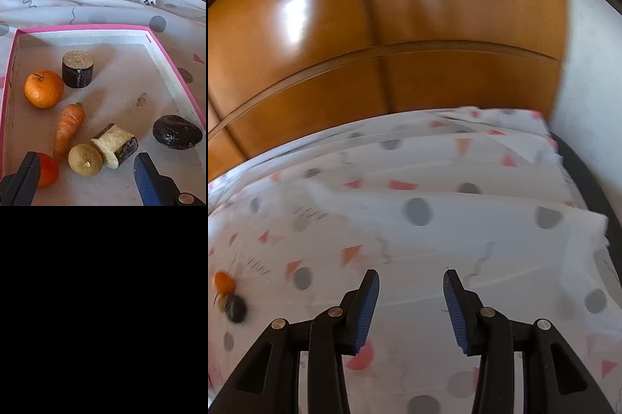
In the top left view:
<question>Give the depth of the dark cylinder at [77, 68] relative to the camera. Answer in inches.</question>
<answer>Around 8.7 inches.</answer>
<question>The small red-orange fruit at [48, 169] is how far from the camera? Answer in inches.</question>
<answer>Around 6.1 inches.</answer>
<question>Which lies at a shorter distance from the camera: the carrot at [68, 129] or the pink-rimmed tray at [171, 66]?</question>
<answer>The carrot.</answer>
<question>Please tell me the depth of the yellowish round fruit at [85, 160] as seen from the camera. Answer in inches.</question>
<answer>Around 6.4 inches.</answer>
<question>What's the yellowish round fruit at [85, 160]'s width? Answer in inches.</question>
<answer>Around 1.1 inches.</answer>
